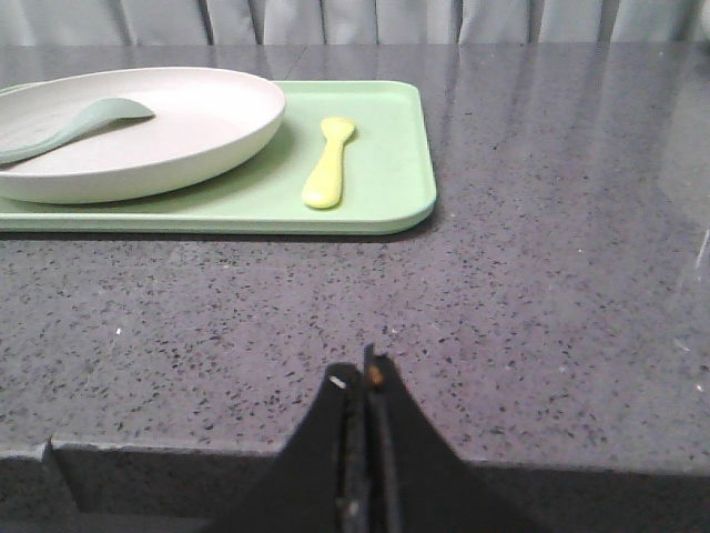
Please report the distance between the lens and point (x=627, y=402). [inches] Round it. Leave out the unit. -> 8
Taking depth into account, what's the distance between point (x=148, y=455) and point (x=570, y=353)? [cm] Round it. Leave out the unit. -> 16
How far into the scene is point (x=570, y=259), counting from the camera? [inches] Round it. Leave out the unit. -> 11
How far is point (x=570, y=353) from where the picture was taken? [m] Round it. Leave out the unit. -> 0.21
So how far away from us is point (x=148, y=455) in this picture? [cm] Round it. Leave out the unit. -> 18
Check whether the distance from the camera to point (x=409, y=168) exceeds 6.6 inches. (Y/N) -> Y
